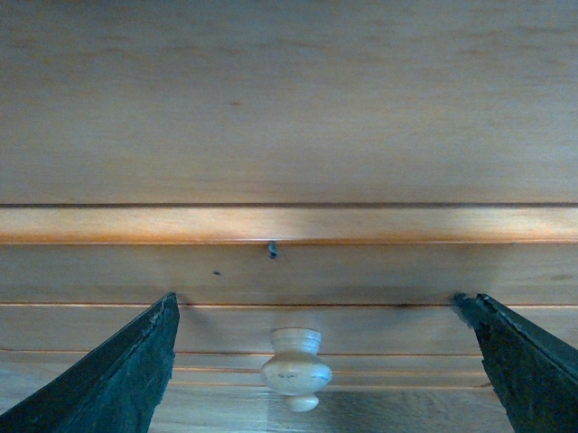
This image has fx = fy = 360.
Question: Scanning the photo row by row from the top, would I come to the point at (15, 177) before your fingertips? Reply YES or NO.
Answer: YES

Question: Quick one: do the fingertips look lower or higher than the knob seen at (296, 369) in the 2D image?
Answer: higher

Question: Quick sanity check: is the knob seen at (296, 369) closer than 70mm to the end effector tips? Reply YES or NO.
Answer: YES

